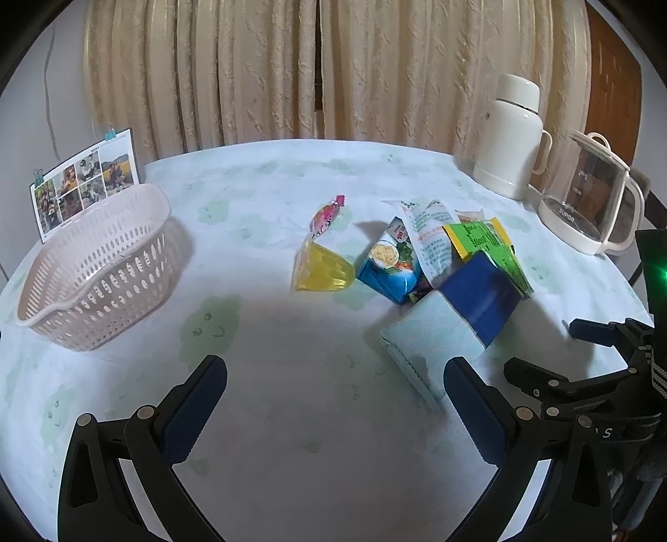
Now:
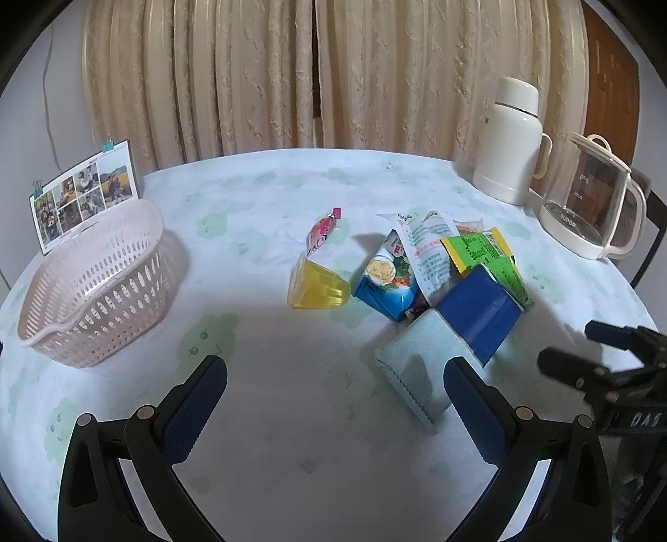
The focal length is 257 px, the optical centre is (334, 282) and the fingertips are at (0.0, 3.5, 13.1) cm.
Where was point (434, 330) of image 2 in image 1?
[437, 311]
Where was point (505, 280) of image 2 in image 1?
[505, 267]
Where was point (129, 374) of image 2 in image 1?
[129, 358]
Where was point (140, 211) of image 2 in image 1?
[144, 195]
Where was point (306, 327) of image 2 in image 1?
[310, 310]
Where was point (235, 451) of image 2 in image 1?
[236, 433]
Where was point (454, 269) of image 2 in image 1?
[456, 254]
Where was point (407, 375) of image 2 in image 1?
[412, 353]
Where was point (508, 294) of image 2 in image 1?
[509, 280]
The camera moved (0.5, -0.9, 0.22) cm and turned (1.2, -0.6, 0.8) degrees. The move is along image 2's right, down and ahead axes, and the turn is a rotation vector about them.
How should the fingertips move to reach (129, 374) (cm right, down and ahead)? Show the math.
Same point in image 1: (129, 358)
Lens distortion: too large to triangulate
Depth: about 13.9 cm
Right of the camera: about -15.5 cm
Down from the camera: about 7.0 cm
Offset = (right, down, depth) - fingertips = (-15.5, 7.0, 13.9) - (0.0, 3.5, 13.1) = (-15.5, 3.5, 0.8) cm
If I closed now, would that point be between the fingertips? no
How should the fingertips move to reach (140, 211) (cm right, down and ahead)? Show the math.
Same point in image 1: (144, 195)
Lens distortion: too large to triangulate
Depth: about 20.3 cm
Right of the camera: about -20.1 cm
Down from the camera: about -7.4 cm
Offset = (right, down, depth) - fingertips = (-20.1, -7.4, 20.3) - (0.0, 3.5, 13.1) = (-20.1, -10.9, 7.2) cm
If I closed now, would that point be between the fingertips? no
